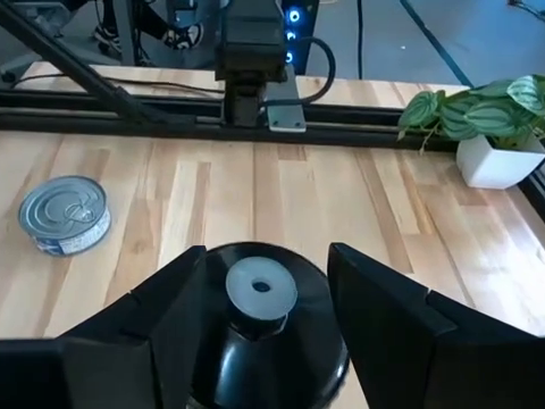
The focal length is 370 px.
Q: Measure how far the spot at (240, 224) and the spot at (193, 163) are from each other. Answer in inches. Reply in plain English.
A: The real-world distance between the spot at (240, 224) and the spot at (193, 163) is approximately 4.5 in.
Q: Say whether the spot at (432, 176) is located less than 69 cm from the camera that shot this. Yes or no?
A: Yes.
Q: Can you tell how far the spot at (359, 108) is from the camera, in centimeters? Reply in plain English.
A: The z-distance from the camera to the spot at (359, 108) is 55.8 cm.
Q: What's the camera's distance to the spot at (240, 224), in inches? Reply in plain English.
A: The spot at (240, 224) sits 16.2 in from the camera.
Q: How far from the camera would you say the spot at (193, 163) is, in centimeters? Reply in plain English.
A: Relative to the camera, the spot at (193, 163) sits at a depth of 46.8 cm.
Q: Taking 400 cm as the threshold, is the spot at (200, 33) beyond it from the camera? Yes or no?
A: No.
